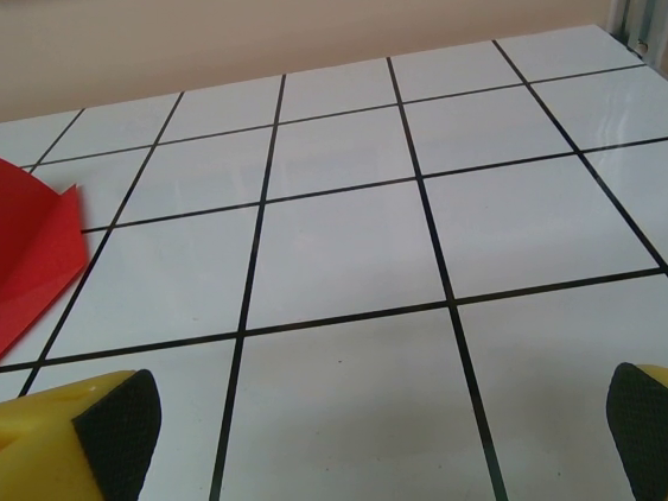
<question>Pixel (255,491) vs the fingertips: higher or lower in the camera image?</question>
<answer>Lower.</answer>
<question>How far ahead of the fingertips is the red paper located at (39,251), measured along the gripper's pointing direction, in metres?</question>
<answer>0.180 metres.</answer>
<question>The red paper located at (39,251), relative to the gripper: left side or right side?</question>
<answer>Left.</answer>
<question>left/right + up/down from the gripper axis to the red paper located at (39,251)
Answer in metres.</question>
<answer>0.210 metres left; 0.073 metres down.</answer>
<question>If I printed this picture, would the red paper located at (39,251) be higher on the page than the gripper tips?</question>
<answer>Yes.</answer>
